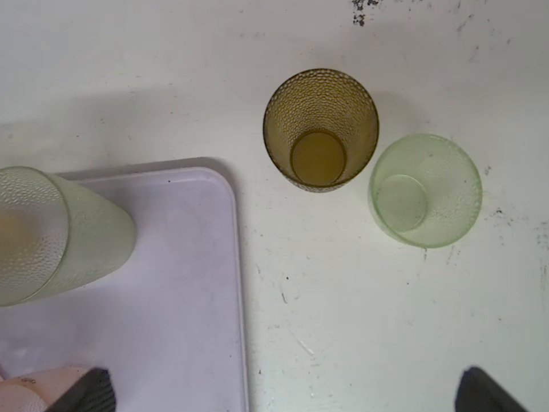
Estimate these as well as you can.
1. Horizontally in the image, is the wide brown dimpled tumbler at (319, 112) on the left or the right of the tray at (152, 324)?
right
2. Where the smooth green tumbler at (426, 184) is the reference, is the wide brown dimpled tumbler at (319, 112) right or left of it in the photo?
left
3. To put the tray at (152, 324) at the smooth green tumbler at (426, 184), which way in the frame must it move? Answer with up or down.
up
